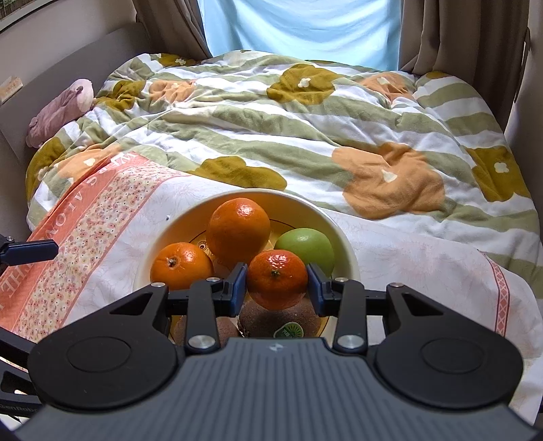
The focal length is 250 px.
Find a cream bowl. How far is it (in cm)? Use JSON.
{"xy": [163, 233], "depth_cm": 23.7}
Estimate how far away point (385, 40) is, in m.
0.984
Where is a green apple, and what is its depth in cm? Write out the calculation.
Pixel: (305, 247)
Edge pixels: (284, 233), (335, 259)
Span in pixels = sqrt((335 - 284)**2 + (259 - 233)**2) = 57 px
Physical span ~ 4.5 cm
Distance from the camera = focal length * physical span / span in pixels = 250 * 4.5 / 57 = 19.7 cm
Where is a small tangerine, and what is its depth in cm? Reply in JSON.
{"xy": [277, 277], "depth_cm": 12.0}
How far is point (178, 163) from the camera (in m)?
0.669
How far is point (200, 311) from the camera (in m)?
0.073
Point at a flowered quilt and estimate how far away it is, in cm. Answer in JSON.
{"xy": [305, 129], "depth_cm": 67.4}
